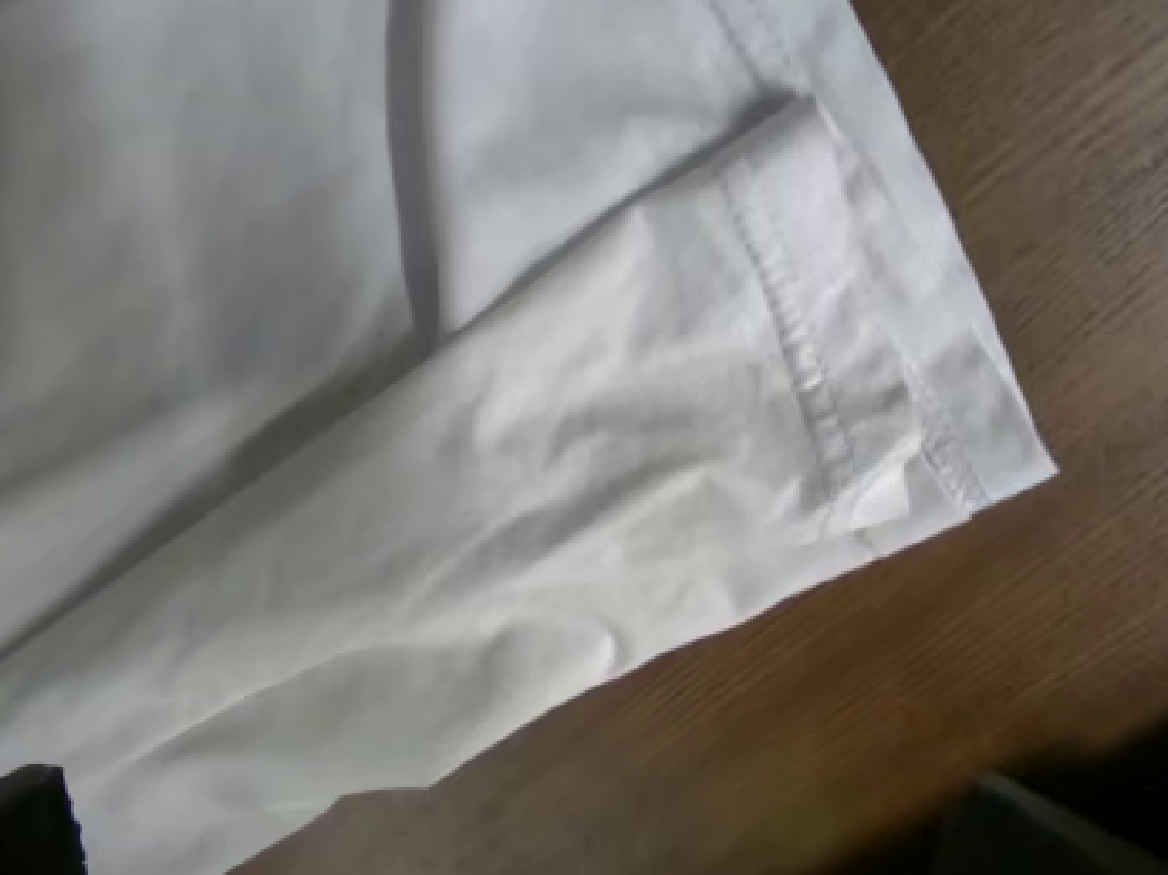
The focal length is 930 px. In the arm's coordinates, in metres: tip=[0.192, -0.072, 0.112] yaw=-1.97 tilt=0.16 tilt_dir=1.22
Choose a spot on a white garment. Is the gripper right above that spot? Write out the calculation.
White garment: at (140, 509)
Spot straight below the gripper: (600, 406)
Gap right in the picture ≈ -0.117 m
Gap up in the picture ≈ -0.036 m
Picture right, in the arm's axes = (cos(yaw), sin(yaw)) = (cos(-1.97), sin(-1.97)) = (-0.389, -0.921)
Picture up, in the arm's axes = (-sin(yaw), cos(yaw)) = (0.921, -0.389)
Move = gap right × picture right + gap up × picture up = -0.117 × (-0.389, -0.921) + (-0.036) × (0.921, -0.389) = (0.012, 0.122) m
Goal = tip + move = (0.192, -0.072) + (0.012, 0.122) = (0.204, 0.050) m
Length of the move = √(0.012² + 0.122²) = 0.123 m
Lined up (within 0.02 m)? 0.123 ≥ 0.02, so no
